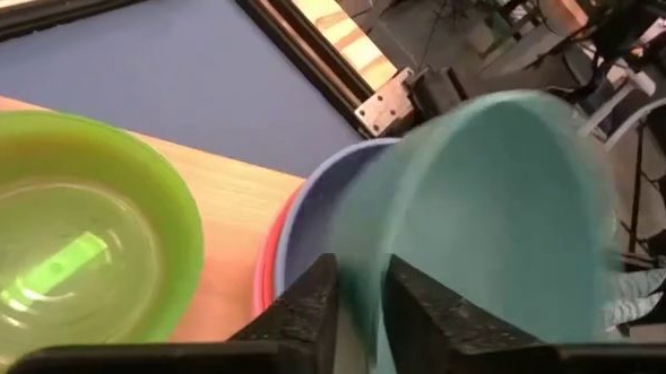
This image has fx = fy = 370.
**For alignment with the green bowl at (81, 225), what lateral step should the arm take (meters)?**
0.133 meters to the left

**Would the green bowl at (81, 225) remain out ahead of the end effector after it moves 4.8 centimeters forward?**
Yes

